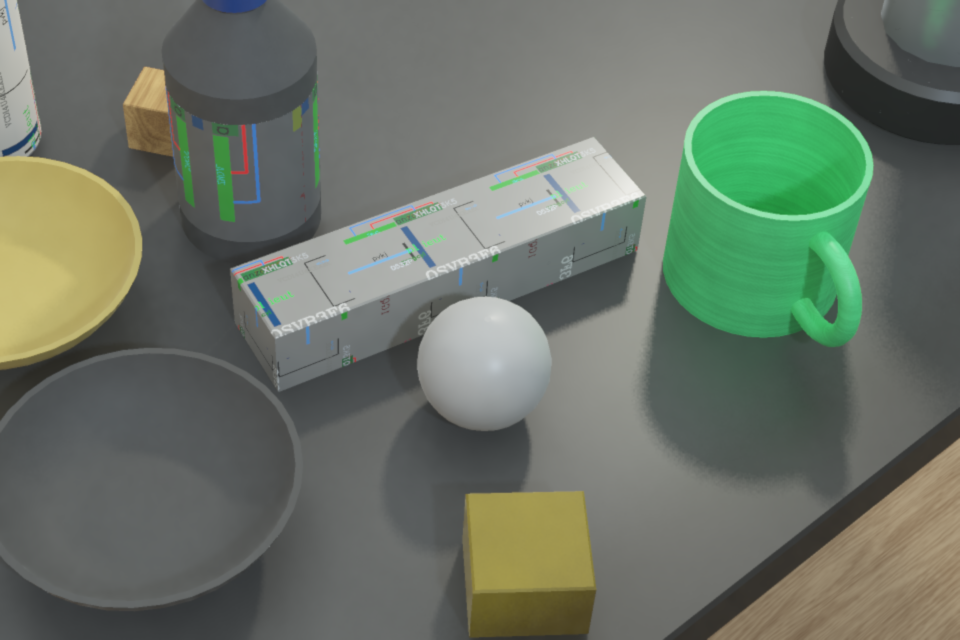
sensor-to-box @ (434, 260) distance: 75.6 cm
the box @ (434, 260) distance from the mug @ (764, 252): 14.3 cm
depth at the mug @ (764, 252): 74.4 cm
